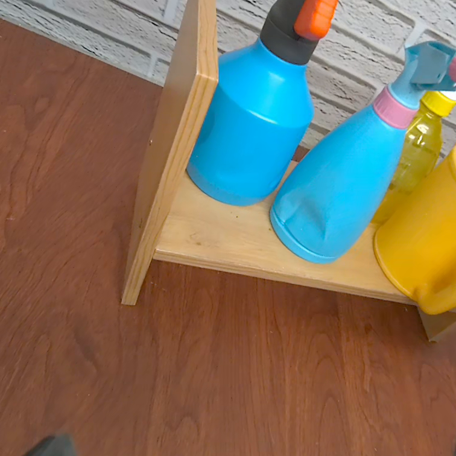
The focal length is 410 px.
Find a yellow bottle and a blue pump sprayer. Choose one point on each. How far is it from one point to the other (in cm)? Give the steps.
Yellow bottle: pixel (424, 134), depth: about 37.9 cm
Blue pump sprayer: pixel (332, 192), depth: about 32.6 cm
Difference across the image: about 10.9 cm
Depth difference = 37.9 - 32.6 = 5.3 cm
Total distance = sqrt(difference across the image^2 + depth difference^2) = sqrt(10.9^2 + 5.3^2) = 12.1 cm
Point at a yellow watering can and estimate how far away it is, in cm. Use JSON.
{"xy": [444, 242], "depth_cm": 35.4}
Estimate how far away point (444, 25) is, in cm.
53.7
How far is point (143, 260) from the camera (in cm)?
32.1
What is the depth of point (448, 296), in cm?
35.0
